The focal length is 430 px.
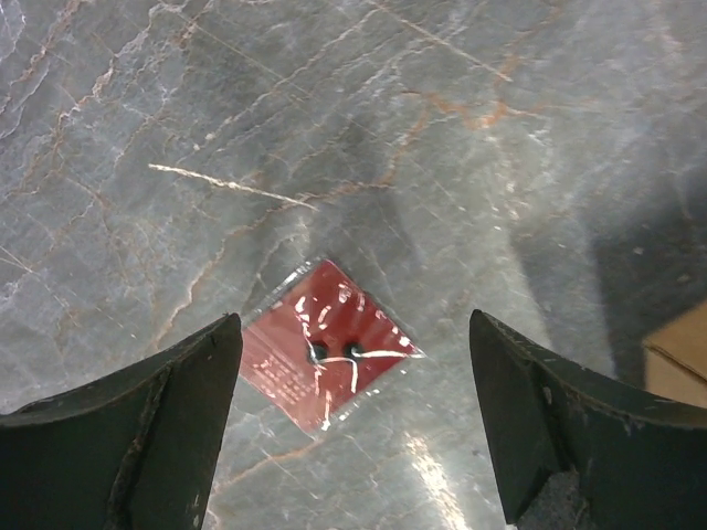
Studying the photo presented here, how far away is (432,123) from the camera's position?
167 mm

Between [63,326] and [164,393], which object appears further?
[63,326]

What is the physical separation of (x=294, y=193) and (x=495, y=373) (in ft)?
0.342

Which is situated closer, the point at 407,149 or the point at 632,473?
the point at 632,473

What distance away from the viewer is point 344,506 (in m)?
0.233

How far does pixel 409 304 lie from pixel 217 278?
85mm

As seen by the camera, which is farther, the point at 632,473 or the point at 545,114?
the point at 545,114

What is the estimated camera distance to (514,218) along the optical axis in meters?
0.180

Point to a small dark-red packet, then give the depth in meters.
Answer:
[328,359], 0.200 meters

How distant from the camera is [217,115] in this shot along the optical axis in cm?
16.6

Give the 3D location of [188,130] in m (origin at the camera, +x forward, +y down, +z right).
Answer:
(0.168, -0.053, -0.067)

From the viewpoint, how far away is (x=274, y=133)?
6.62 inches

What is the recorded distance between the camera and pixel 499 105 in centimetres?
16.5

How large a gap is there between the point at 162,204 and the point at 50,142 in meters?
0.048

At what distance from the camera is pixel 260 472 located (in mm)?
225

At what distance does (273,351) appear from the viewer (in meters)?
0.199

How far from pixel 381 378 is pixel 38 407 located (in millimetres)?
151

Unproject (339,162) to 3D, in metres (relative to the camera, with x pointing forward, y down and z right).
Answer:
(0.172, -0.041, -0.008)
